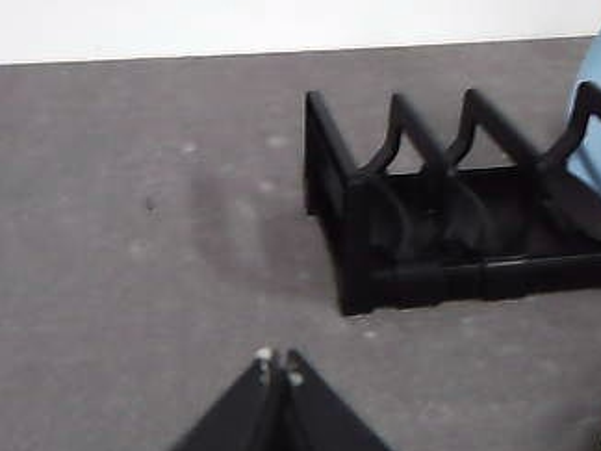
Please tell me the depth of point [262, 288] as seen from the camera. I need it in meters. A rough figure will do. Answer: approximately 0.45 m
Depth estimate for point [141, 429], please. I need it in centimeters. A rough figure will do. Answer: approximately 36 cm
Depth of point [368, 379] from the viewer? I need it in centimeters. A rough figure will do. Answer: approximately 39 cm
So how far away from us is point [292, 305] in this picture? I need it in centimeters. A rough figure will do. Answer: approximately 44 cm
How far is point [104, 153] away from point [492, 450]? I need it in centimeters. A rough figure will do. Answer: approximately 36 cm
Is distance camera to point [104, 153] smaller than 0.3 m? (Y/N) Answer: N
